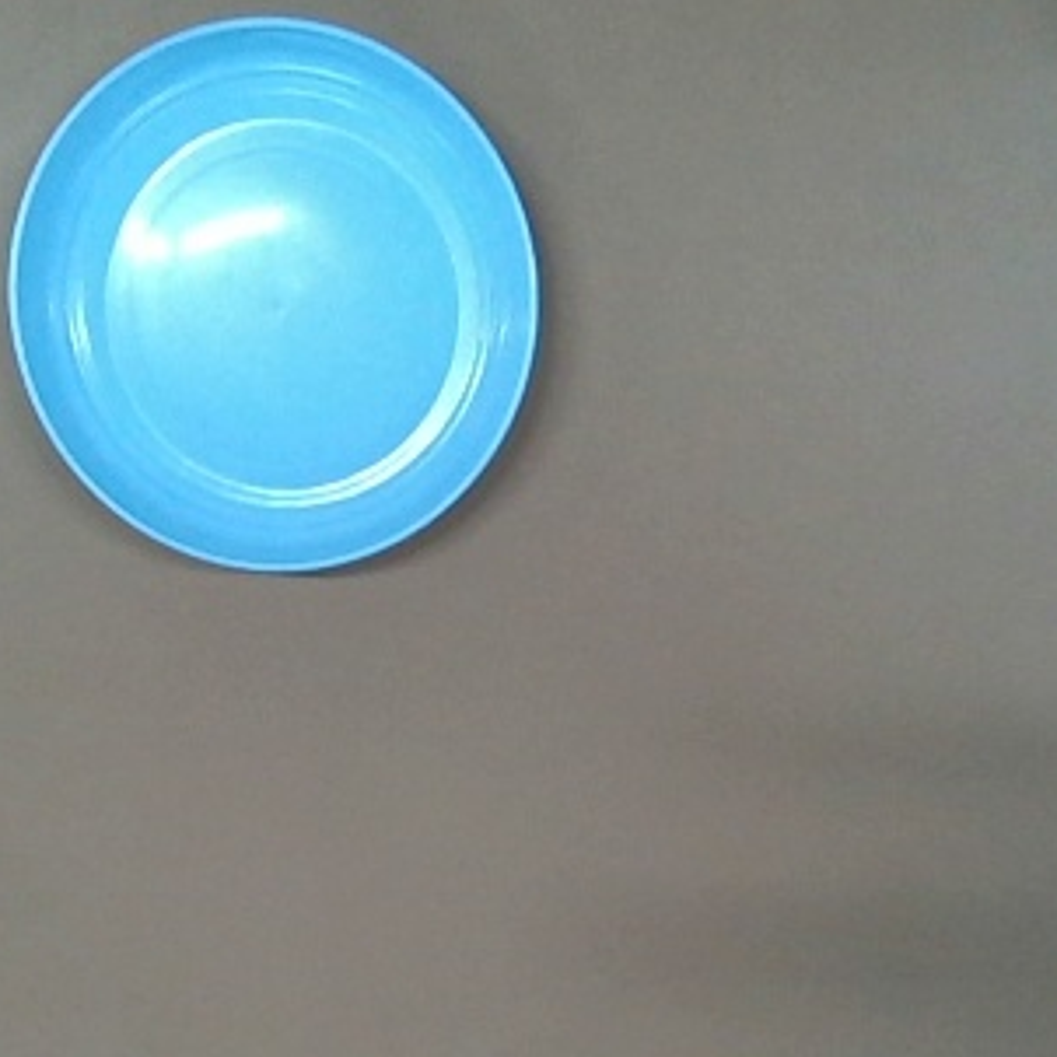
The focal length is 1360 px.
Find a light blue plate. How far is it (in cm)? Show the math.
Location: (274, 288)
Edges: (274, 19), (274, 572)
Size in the image = 572 − 19 = 553 px
Real size ≈ 20.0 cm
Distance from the camera = focal length × real size / size in the image = 1360 × 20.0 / 553 = 49.2 cm
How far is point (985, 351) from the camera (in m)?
0.520
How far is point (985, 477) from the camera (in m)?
0.531
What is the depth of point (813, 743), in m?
0.559
